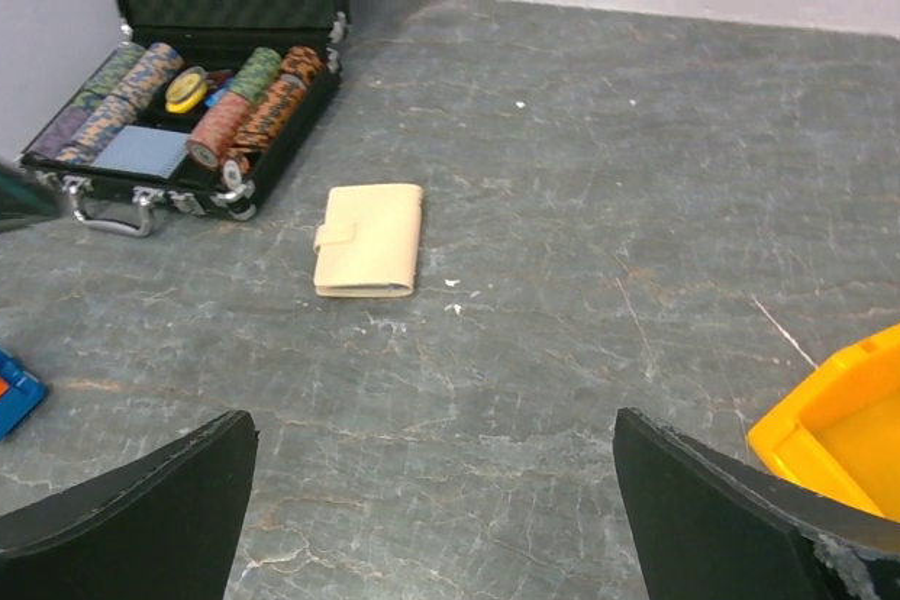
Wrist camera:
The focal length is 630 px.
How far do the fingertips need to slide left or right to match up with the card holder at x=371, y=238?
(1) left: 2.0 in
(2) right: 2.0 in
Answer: 1
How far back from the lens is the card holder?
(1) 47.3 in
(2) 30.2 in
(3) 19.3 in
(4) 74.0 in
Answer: 3
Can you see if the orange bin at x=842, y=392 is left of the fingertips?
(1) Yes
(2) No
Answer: 2
